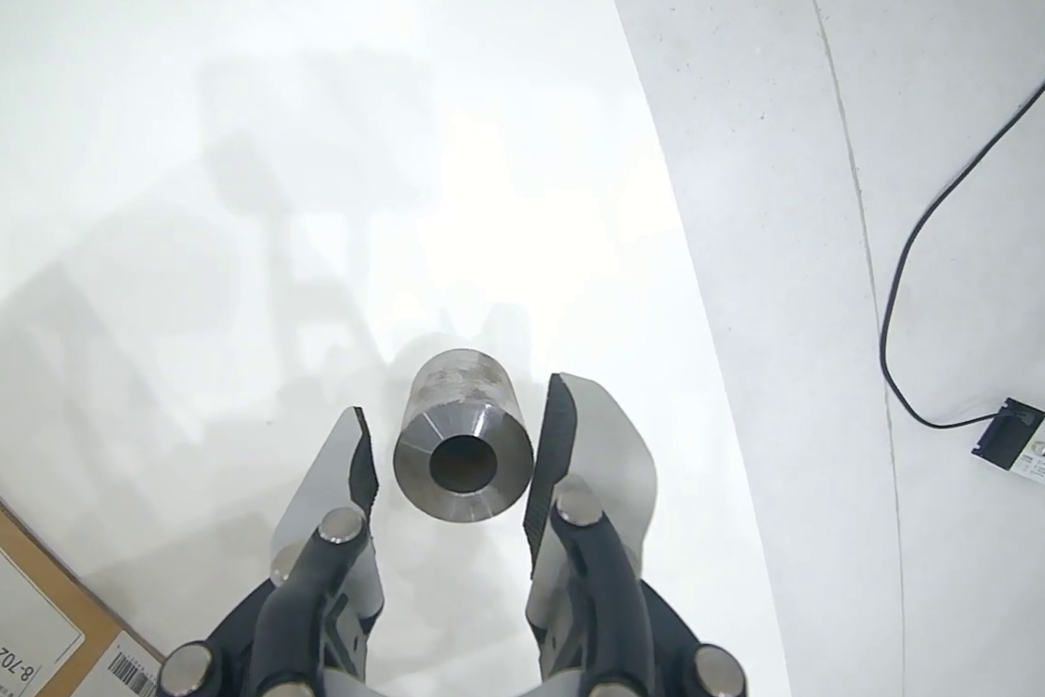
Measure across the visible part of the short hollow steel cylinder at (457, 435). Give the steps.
Physical size ≈ 3.0 cm
Opposite edges: (400, 435), (528, 435)
Size in pixels = 528 - 400 = 128 px
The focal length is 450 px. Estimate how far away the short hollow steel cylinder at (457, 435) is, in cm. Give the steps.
Distance = focal length * physical size / size in pixels = 450 * 3.0 / 128 = 10.5 cm
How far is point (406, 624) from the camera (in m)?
0.217
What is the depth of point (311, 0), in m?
0.117
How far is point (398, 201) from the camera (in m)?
0.140
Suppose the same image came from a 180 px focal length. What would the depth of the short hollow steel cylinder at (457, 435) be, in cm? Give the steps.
Distance = focal length * physical size / size in pixels = 180 * 3.0 / 128 = 4.2 cm
